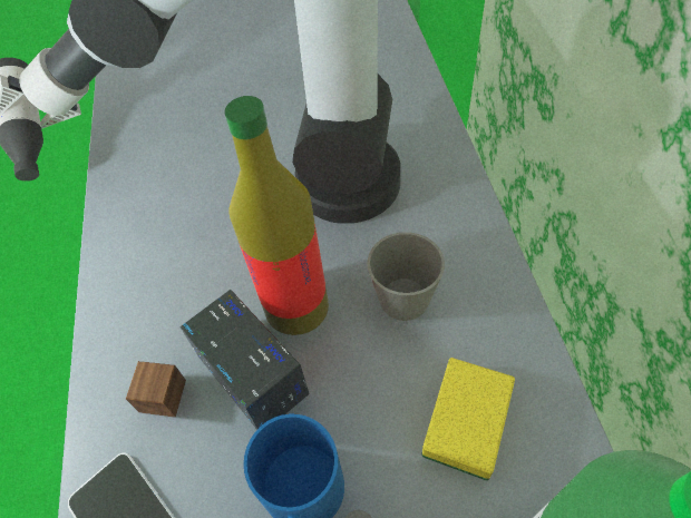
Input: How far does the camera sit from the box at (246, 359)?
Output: About 566 millimetres.
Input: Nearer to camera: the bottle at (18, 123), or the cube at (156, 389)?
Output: The cube.
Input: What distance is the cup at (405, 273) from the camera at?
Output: About 686 millimetres.
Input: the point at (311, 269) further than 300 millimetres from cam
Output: Yes.
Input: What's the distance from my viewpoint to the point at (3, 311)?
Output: About 1740 millimetres.
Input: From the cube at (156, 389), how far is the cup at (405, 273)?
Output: About 303 millimetres.
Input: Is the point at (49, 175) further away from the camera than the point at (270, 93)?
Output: Yes.
